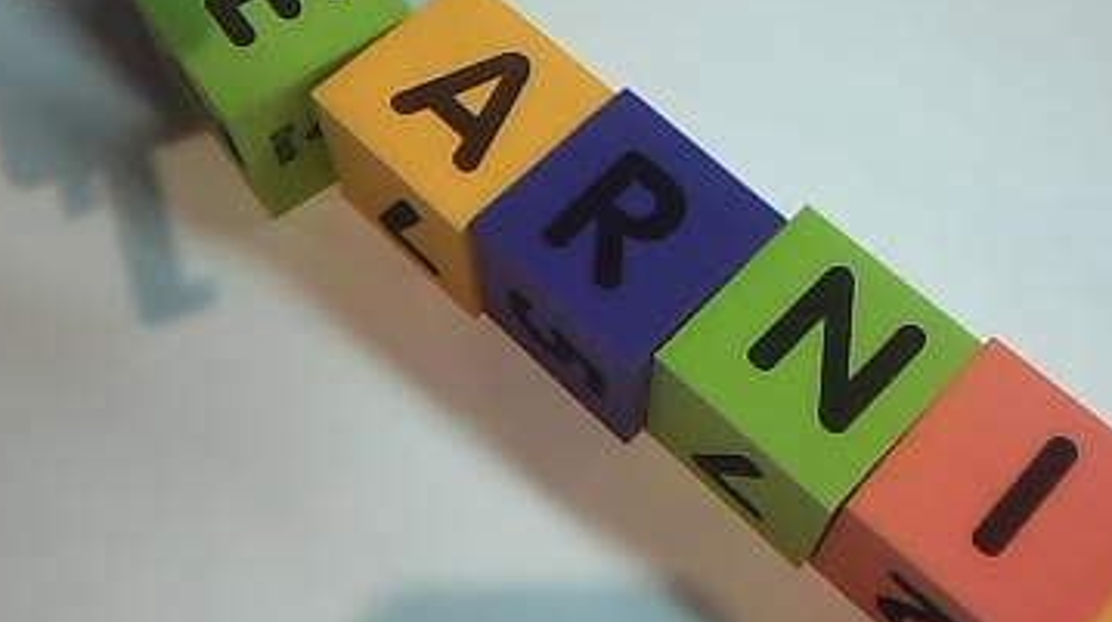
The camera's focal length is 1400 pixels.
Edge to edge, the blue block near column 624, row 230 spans 2.0 inches.
